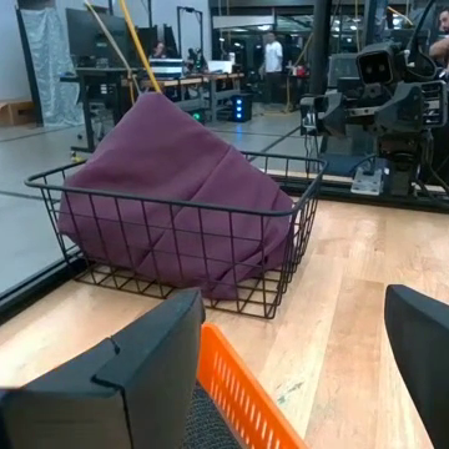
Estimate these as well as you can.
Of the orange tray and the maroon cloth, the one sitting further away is the maroon cloth.
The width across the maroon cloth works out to 0.21 metres.
